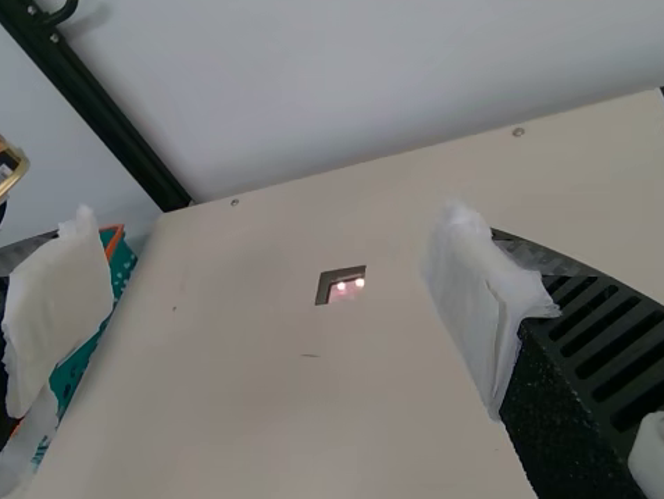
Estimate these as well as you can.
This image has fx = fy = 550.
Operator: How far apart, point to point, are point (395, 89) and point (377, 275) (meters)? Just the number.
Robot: 0.280
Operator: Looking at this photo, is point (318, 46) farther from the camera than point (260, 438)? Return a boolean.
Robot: True
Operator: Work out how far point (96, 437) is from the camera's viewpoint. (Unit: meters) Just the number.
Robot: 0.667
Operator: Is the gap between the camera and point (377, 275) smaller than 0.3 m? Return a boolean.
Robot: False
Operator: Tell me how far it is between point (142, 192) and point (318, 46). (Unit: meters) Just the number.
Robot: 0.456
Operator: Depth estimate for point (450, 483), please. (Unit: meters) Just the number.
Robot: 0.467
